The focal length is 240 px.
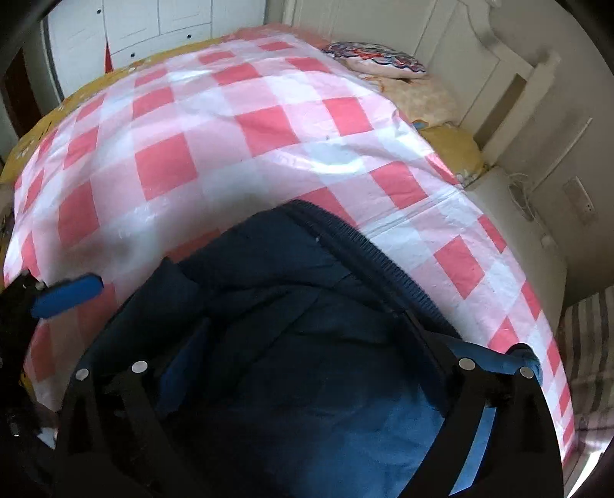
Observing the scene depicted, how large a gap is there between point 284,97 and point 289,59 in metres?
0.12

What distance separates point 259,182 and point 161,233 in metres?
0.11

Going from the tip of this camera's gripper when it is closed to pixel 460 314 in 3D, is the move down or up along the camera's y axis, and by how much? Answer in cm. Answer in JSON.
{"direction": "down", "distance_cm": 2.8}

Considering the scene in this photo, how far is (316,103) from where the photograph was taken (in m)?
0.27

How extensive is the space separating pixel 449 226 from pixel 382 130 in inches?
6.52

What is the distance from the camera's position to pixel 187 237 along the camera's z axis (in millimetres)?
197

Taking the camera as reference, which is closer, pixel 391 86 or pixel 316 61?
pixel 316 61

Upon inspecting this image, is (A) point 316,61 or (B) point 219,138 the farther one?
(A) point 316,61

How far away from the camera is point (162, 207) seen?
19.9 cm

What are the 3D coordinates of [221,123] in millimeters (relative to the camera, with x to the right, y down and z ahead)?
(-96, -143, 220)

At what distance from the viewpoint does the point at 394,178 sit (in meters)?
0.28

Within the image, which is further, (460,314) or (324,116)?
(324,116)

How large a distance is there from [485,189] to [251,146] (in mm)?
679

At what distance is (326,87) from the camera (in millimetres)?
277

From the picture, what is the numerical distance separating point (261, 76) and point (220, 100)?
0.230 feet

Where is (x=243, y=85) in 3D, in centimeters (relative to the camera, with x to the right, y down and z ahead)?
(-8.2, -21.1, 23.3)

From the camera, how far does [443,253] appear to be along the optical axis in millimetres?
238

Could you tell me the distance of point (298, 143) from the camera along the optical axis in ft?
0.83

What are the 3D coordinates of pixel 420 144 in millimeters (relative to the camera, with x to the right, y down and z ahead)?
(170, -167, 307)

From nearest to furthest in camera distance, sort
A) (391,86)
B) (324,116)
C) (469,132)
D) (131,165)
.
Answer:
(131,165)
(324,116)
(391,86)
(469,132)

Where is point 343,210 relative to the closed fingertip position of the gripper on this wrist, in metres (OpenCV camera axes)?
(0.033, -0.080, 0.104)

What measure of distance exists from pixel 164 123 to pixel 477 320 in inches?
16.50

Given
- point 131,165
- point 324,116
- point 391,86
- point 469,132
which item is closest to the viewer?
point 131,165

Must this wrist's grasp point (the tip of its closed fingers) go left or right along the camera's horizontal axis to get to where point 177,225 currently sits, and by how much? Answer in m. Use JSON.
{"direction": "left", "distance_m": 0.125}

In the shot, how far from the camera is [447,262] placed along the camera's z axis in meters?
0.23

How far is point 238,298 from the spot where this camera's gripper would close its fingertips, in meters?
0.04

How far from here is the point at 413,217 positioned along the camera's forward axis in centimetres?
25.2
